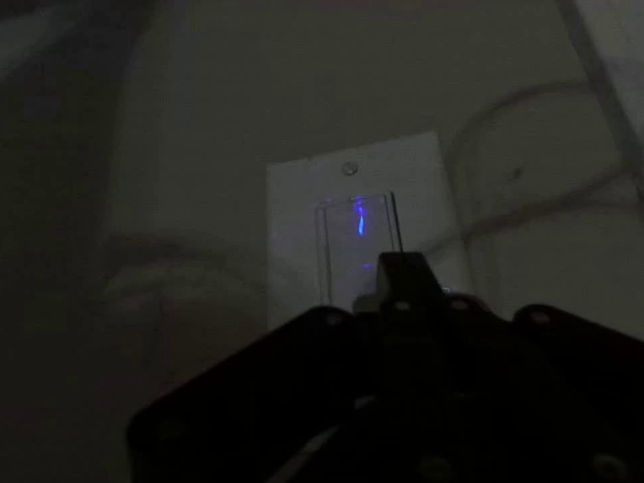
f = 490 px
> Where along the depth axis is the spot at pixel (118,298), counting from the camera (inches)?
8.8 inches
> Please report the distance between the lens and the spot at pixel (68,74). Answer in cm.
31.2 centimeters
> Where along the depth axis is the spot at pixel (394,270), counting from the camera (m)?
0.153 meters
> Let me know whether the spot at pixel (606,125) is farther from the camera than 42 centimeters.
no
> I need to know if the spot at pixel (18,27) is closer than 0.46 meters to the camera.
yes
